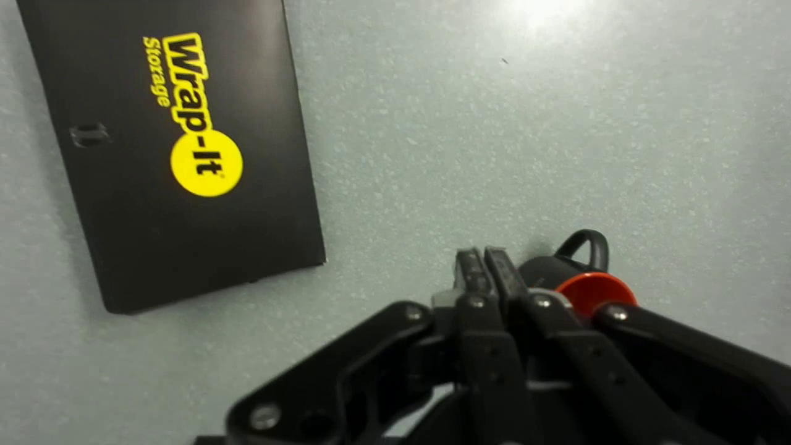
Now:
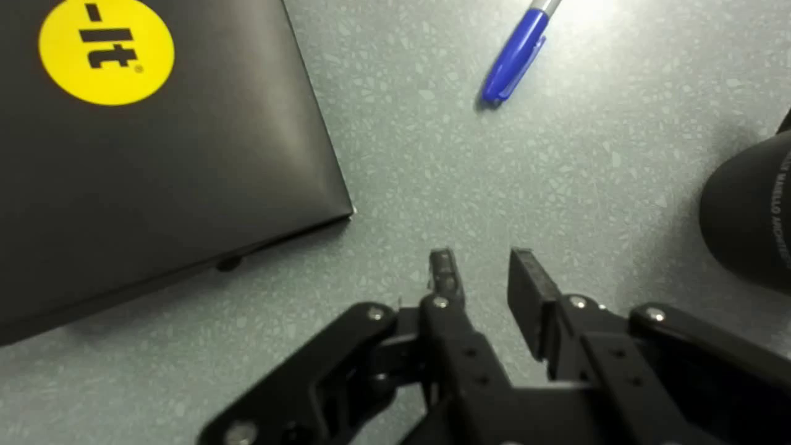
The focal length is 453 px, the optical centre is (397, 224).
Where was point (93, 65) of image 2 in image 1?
[198, 173]
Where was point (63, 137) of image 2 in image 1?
[179, 212]
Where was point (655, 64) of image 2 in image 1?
[508, 201]
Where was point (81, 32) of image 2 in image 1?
[194, 153]
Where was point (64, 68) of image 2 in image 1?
[183, 174]
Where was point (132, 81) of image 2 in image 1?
[218, 183]
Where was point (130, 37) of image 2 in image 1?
[219, 157]
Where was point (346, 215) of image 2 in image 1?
[322, 262]
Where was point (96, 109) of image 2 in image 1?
[198, 198]
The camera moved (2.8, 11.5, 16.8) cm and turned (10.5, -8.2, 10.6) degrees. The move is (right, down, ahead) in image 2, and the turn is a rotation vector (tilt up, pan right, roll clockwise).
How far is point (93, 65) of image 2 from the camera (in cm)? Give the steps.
Match in image 1: (198, 173)
Lens distortion: small
With the camera's turn undone = (198, 173) rotated by (-10.5, 8.2, -10.6) degrees = (272, 286)
Shift in y = 286 - 65 = 221 px
Pixels from centre = 286 - 224 = 62 px
Depth = (focal length * move down - pixels from centre * move ahead) / shift = (453 * 11.5 - 62 * 16.8) / 221 = (5209.5 - 1041.6) / 221 = 4167.9 / 221 = 18.9 cm
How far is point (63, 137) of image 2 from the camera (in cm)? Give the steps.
Match in image 1: (179, 212)
Lens distortion: small
With the camera's turn undone = (179, 212) rotated by (-10.5, 8.2, -10.6) degrees = (260, 327)
Shift in x = 260 - 63 = 197 px
Pixels from centre = 260 - 397 = -137 px
Depth = (focal length * move right - pixels from centre * move ahead) / shift = (453 * 2.8 - (-137) * 16.8) / 197 = (1268.4 - (-2301.6)) / 197 = 3570 / 197 = 18.1 cm
